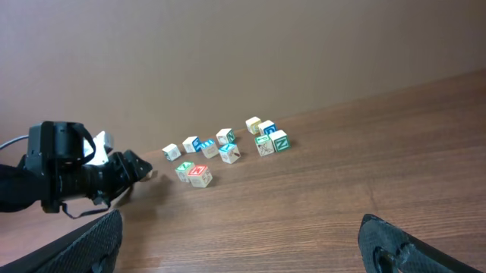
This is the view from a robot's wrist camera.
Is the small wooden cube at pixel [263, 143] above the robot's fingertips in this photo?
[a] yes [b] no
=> a
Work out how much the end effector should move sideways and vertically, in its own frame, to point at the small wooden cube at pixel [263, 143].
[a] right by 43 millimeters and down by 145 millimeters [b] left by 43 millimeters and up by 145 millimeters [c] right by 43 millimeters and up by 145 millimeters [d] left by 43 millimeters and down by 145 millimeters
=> a
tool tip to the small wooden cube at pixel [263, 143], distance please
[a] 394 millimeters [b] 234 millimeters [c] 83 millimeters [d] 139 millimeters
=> a
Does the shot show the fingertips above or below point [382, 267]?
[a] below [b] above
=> b
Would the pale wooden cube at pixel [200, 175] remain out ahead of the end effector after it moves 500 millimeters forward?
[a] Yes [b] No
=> b
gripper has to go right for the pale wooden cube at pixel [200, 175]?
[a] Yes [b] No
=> b
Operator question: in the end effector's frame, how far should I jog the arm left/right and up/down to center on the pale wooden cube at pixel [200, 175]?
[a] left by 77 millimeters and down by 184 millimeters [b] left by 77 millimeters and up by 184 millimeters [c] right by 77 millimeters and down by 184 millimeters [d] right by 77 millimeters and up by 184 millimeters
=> a
